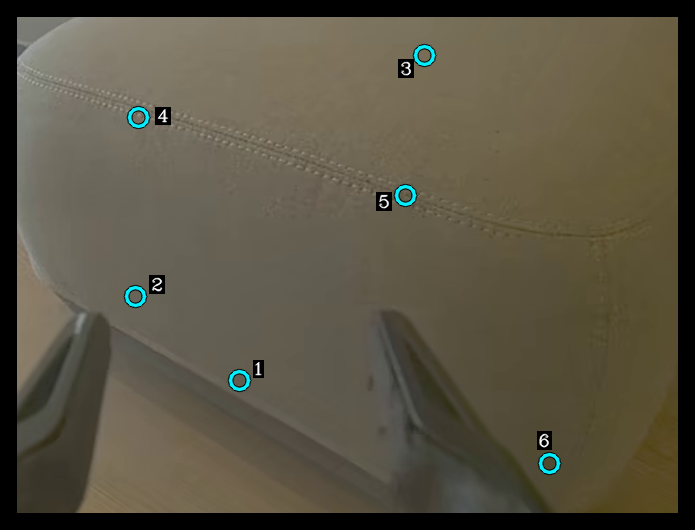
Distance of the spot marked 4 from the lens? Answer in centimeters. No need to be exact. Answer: 47
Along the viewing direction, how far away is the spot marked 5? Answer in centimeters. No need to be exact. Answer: 39
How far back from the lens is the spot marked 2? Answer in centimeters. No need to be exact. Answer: 55
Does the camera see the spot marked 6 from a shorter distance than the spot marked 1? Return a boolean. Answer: True
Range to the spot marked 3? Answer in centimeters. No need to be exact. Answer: 46
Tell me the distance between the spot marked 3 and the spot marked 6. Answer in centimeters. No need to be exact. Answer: 27
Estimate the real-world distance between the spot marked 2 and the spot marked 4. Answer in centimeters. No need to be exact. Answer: 16
